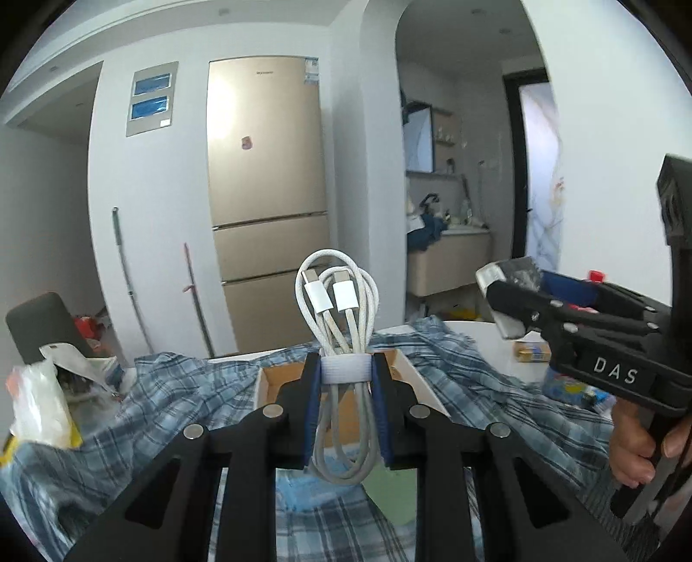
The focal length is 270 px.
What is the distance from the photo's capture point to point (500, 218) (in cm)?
183.4

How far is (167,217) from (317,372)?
167.2 cm

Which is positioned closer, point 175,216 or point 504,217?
point 175,216

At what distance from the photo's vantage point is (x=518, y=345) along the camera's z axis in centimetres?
45.9

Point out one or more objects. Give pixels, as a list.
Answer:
- coiled white cable (340, 329)

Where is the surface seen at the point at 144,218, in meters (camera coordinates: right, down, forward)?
(-1.233, -0.447, 1.233)

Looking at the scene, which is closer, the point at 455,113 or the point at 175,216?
the point at 175,216

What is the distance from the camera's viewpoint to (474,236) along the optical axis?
1.676m

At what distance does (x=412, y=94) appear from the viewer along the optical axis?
1.636 metres

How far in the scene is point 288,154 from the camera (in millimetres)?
1039

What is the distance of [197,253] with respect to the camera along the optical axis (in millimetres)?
1444

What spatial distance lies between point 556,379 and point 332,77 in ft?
6.537

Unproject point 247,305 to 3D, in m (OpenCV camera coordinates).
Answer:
(-0.458, 0.064, 1.173)

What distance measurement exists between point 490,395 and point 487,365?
0.056 m

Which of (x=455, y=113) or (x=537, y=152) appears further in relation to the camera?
(x=455, y=113)

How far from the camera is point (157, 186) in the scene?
121.3cm

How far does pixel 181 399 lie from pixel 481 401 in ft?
1.598

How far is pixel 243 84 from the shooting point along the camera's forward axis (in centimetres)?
84.4
